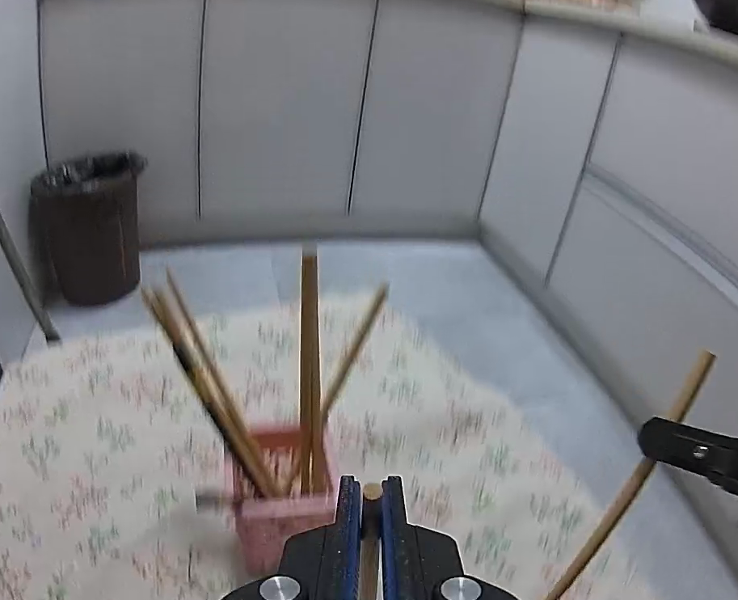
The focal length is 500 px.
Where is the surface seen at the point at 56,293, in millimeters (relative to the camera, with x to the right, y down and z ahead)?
(-780, -43, 1072)

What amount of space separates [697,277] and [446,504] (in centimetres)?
65.3

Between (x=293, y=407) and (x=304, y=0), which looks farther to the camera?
(x=304, y=0)

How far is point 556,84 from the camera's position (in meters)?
1.088

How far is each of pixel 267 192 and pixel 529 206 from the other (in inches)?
27.00

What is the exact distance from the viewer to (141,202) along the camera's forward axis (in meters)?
1.190

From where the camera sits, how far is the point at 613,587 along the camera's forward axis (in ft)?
1.159

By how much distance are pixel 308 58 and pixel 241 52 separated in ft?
0.531

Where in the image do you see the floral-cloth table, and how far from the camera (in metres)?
[115,490], 0.381 metres

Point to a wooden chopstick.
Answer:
[370,571]

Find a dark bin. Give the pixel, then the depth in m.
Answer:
[87,227], 0.932 m

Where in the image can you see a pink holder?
[285, 506]

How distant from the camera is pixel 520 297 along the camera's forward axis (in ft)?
4.300

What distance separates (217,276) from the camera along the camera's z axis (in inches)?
47.36

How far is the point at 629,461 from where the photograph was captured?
0.845m

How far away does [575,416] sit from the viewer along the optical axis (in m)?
0.940

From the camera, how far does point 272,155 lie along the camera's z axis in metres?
1.235

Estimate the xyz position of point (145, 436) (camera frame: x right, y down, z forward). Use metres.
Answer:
(-0.218, 0.126, 0.436)

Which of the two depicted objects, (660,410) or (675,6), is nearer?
(660,410)

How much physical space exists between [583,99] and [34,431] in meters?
1.178

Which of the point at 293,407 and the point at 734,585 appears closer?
the point at 293,407
